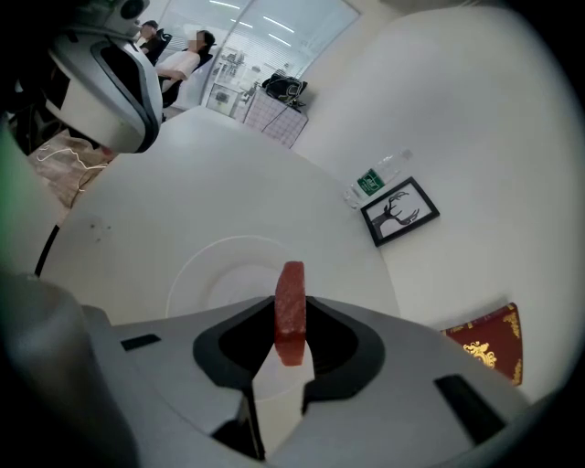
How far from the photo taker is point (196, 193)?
0.464 feet

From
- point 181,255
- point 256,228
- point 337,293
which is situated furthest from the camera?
point 337,293

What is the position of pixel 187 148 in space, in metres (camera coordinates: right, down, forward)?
(-0.161, -0.128, 0.162)

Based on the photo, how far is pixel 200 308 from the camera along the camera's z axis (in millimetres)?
91

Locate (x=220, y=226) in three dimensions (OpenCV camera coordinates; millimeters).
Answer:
(-80, -6, 142)

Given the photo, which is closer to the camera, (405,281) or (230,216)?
(230,216)

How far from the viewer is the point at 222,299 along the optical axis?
107mm

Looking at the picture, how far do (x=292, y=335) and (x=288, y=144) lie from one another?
5.767 ft

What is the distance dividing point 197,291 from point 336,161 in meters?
0.795

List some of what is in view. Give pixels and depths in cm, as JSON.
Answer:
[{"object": "plate", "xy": [188, 266], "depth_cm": 9.3}]

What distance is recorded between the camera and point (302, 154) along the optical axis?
111.7cm

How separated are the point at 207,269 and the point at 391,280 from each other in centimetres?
42.8

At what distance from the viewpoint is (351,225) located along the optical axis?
341mm

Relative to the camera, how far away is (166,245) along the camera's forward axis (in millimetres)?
100

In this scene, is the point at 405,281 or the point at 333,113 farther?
the point at 333,113

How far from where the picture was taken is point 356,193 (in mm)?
375

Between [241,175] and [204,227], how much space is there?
0.365 feet

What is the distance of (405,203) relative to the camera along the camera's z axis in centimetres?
33.3
